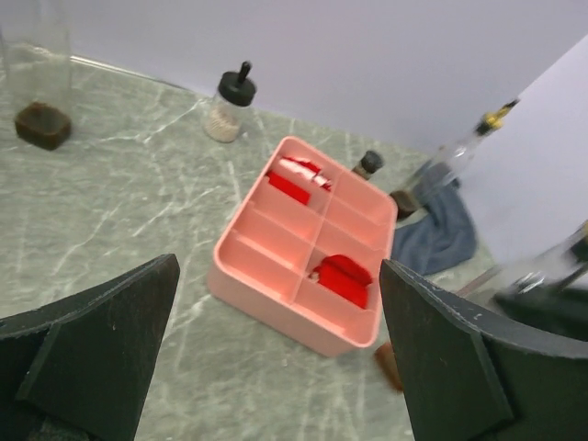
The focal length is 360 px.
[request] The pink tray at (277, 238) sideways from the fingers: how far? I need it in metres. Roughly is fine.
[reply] left: 0.02
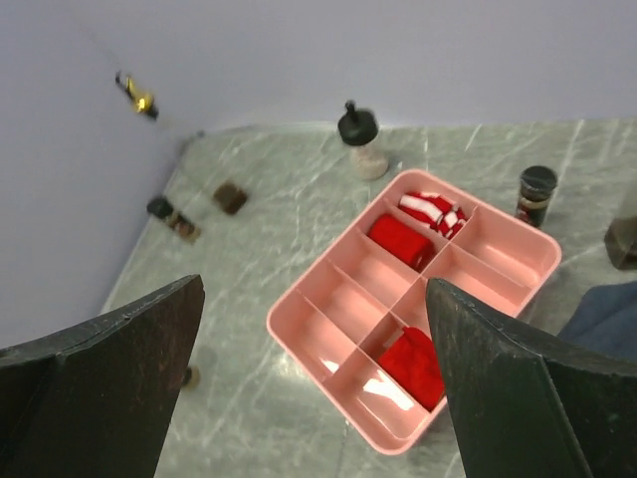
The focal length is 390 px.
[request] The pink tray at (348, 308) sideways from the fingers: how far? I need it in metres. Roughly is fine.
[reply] right: 0.04
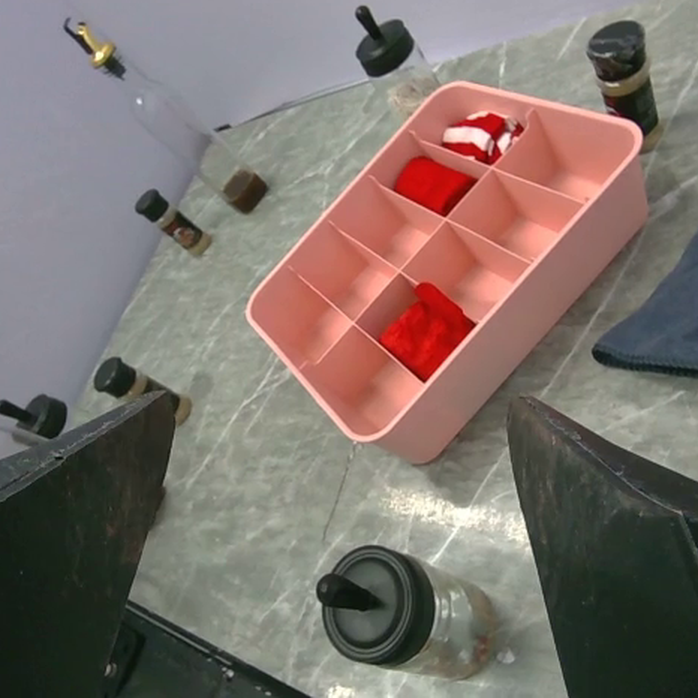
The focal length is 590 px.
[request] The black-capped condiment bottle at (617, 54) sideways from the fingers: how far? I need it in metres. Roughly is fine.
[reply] right: 0.20
